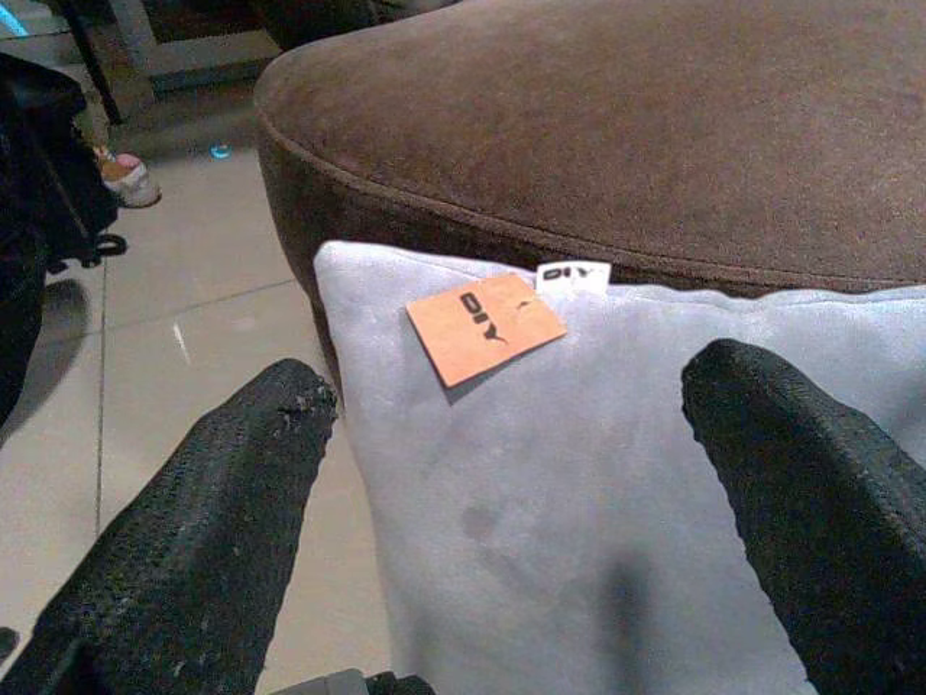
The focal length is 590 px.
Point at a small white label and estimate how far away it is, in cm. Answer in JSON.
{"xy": [567, 275], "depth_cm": 24.7}
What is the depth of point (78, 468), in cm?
66.7
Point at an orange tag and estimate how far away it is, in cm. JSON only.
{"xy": [481, 325], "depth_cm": 23.7}
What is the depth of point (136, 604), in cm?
5.6
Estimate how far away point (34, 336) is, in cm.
74.7
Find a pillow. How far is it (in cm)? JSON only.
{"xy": [560, 546], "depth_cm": 21.2}
